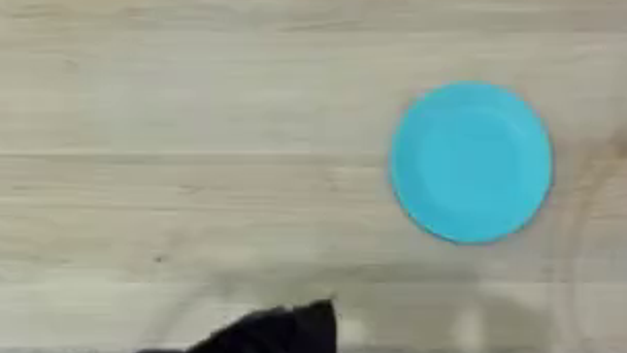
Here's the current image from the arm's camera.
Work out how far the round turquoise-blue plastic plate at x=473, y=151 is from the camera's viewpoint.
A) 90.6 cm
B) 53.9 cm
B) 53.9 cm
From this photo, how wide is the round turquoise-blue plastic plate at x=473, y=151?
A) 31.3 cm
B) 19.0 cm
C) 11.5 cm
C) 11.5 cm
